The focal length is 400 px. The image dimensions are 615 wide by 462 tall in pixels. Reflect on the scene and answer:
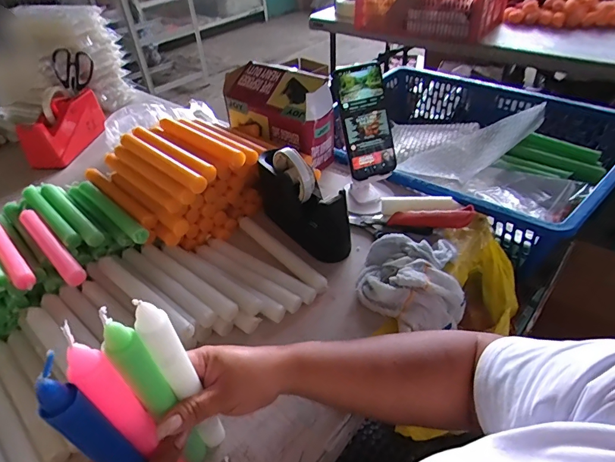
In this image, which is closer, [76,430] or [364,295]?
[76,430]

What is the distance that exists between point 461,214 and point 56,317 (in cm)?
55.8

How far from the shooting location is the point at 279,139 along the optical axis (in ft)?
2.472

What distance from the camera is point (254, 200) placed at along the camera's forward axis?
0.668 meters

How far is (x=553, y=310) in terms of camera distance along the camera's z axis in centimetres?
88.4

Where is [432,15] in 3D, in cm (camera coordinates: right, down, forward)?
(40.9, -70.6, 130.4)

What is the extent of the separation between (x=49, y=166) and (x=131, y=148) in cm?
36.3

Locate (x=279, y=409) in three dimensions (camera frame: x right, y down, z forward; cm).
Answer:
(-3.0, 18.9, 42.1)

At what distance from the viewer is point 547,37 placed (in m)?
1.151

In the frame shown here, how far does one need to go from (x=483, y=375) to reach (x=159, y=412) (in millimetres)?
271

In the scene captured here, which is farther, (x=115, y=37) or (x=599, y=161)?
(x=115, y=37)

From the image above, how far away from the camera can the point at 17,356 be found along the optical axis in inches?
18.83

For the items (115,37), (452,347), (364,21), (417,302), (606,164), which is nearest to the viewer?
(452,347)

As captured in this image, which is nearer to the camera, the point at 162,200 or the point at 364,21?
the point at 162,200

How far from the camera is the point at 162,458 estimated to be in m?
0.312

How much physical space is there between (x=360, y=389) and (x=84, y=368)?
228mm

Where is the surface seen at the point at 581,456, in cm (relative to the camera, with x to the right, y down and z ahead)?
(14.8, 12.1, 21.4)

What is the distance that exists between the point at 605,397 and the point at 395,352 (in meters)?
0.176

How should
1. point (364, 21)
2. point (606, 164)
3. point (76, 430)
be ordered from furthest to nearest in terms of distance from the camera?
point (364, 21) > point (606, 164) > point (76, 430)

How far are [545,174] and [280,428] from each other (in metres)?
0.678

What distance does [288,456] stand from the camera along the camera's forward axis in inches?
15.20

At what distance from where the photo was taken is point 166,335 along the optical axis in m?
0.276

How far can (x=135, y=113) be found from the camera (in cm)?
84.0
